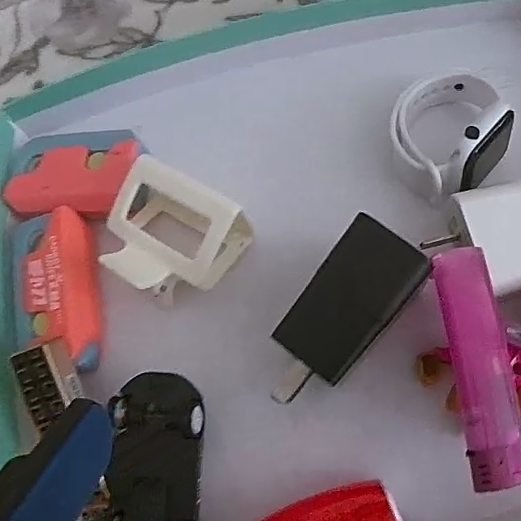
**Question:** If the pink tube were moved to the other side of the cream clip, which way would it travel in the picture, right or left?
**Answer:** left

**Question:** Suppose the black toy car got nudged directly away from the white charger located at x=520, y=230. Would it move to the right or left in the image?
**Answer:** left

**Question:** When shrinking the frame from the left edge only, which survives the crop longest, the white charger located at x=520, y=230 or the cream clip?
**Answer:** the white charger

**Question:** When the pink tube is pulled away from the black toy car, which side of the pink tube goes first, right or left?
**Answer:** right

**Question:** To spot the black charger located at x=354, y=311 near the beginning of an edge-to-edge sweep of the photo, should the sweep begin at the right or left edge?
**Answer:** right

